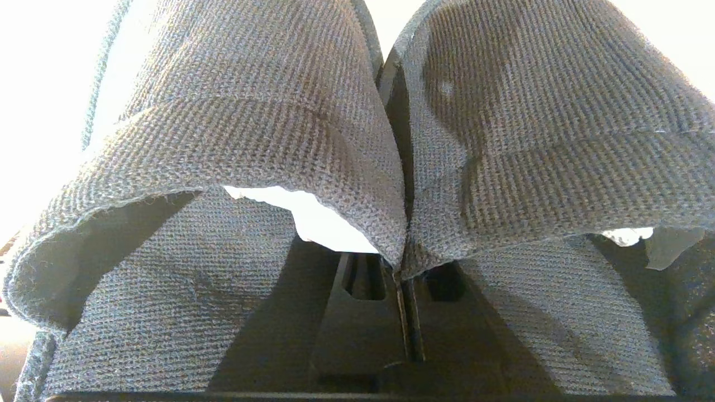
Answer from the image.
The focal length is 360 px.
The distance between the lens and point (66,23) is 40.7 centimeters.
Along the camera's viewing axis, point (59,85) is 43.2 centimeters out.
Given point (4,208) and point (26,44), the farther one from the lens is point (4,208).
